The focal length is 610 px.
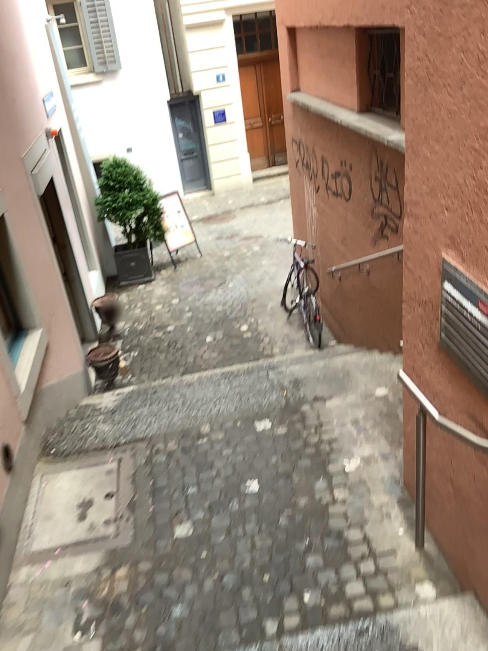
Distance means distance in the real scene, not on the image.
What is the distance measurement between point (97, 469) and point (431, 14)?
3087 mm

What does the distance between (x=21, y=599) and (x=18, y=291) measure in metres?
2.23

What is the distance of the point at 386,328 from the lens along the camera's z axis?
15.6ft

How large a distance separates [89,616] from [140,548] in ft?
1.49

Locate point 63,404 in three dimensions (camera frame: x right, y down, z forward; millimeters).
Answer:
(-1411, 620, 4718)

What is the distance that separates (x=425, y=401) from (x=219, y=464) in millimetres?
1625

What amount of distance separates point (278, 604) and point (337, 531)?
0.53m

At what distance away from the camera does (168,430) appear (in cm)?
416

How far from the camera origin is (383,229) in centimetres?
487

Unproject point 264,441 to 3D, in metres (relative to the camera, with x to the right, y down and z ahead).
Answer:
(0.13, 0.75, 3.90)

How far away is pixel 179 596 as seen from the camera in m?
2.82

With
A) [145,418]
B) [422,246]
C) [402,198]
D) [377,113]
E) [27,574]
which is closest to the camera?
[422,246]

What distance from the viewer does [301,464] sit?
3.62 meters

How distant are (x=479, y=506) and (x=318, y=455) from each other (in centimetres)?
145

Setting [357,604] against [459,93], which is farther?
[357,604]

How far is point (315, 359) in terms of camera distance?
4934 mm

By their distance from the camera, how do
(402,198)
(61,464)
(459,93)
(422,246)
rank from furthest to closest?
(61,464), (402,198), (422,246), (459,93)

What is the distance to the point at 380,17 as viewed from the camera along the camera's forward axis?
13.1 ft

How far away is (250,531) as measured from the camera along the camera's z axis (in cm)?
317

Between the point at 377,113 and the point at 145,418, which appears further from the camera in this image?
the point at 377,113

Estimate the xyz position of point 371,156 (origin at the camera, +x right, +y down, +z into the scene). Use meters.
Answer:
(0.98, -1.31, 4.69)

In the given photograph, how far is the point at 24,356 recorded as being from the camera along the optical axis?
13.7 ft

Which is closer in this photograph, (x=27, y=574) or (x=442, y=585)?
(x=442, y=585)
